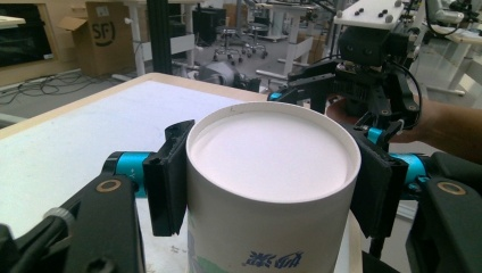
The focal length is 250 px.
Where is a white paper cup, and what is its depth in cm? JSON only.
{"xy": [273, 156], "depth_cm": 8.3}
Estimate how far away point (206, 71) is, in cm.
209.5
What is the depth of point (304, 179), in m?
0.074
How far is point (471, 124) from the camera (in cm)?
28.2
